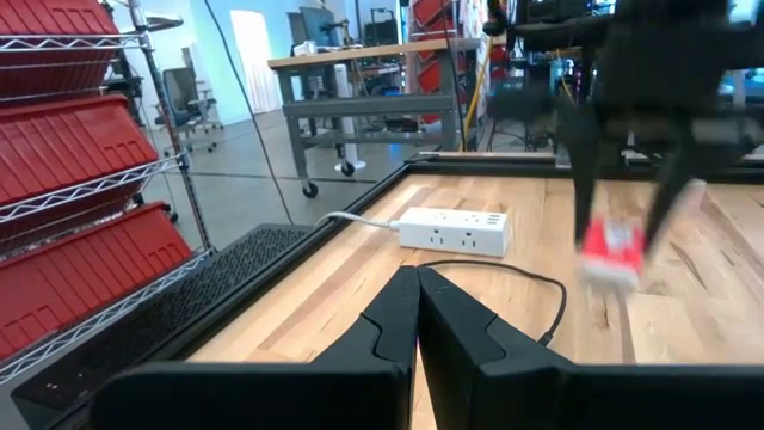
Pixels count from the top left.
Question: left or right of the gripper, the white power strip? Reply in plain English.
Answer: In this image, the white power strip sits on the gripper's right.

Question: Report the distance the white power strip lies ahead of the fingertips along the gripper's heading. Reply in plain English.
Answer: Measured along the approach axis, the fingertips are short of the white power strip by 33.1 centimeters.

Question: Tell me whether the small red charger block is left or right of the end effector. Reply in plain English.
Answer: The lateral correction needed for the small red charger block is to the right.

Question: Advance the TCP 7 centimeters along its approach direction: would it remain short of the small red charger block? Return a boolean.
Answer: True

